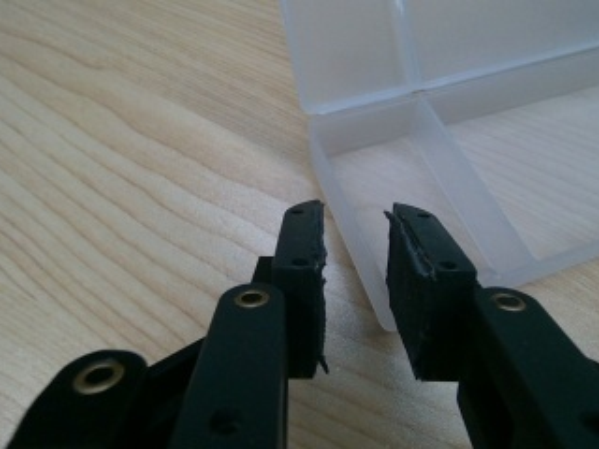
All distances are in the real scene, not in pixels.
Q: What's the spatial distance between pixel column 373, row 354 and pixel column 148, row 148?
A: 11.0 centimetres
Q: Could you estimate how far pixel column 373, row 354 is from the camera?
A: 11.7 centimetres
Q: From where this photo was taken, how far away is pixel column 234, row 73?
A: 17.6 centimetres
Q: Find which of pixel column 94, row 81 and pixel column 461, row 285 lies farther from the camera.
A: Pixel column 94, row 81
Q: What's the straight distance from pixel column 94, row 81 over to pixel column 461, row 285?
A: 17.2 centimetres
